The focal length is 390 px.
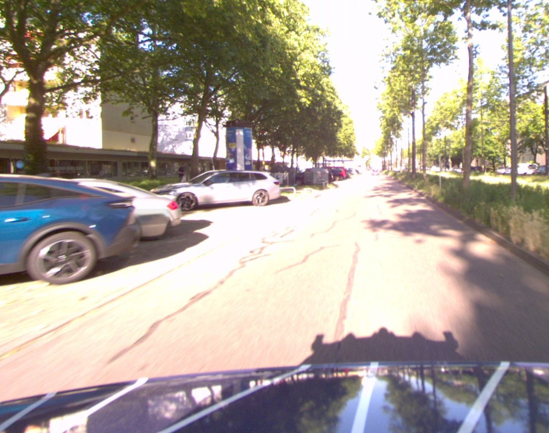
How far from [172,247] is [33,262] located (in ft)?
11.1

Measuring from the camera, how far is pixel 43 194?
6.21m

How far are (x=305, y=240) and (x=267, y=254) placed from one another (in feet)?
4.99

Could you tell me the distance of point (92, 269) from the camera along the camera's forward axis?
6.37m

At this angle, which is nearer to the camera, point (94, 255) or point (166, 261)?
point (94, 255)

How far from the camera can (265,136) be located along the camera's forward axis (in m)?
70.3

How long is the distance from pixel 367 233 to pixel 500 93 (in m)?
34.1

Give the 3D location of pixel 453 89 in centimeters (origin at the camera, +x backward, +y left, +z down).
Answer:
(-5869, -3023, -2140)

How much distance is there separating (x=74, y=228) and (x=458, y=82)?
65837 mm

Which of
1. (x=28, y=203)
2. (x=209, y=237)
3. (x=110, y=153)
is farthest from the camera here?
(x=110, y=153)

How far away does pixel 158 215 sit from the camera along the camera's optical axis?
9.27m

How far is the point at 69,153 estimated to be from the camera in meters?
41.3

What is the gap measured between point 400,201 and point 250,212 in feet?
21.8

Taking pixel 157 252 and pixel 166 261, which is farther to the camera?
pixel 157 252

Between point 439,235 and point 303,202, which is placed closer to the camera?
point 439,235

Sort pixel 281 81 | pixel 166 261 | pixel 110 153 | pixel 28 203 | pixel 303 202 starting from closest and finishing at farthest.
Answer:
pixel 28 203
pixel 166 261
pixel 303 202
pixel 281 81
pixel 110 153

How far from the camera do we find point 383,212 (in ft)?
44.5

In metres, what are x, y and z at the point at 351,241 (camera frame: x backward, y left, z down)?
(-8.74, -1.81, 0.58)

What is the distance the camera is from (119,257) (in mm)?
6568

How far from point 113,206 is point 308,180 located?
26.1 metres

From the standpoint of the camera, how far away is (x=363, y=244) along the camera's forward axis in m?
8.22

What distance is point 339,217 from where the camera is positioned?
12729 mm

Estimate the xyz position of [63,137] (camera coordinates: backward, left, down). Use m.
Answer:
(-50.03, 22.41, -9.25)
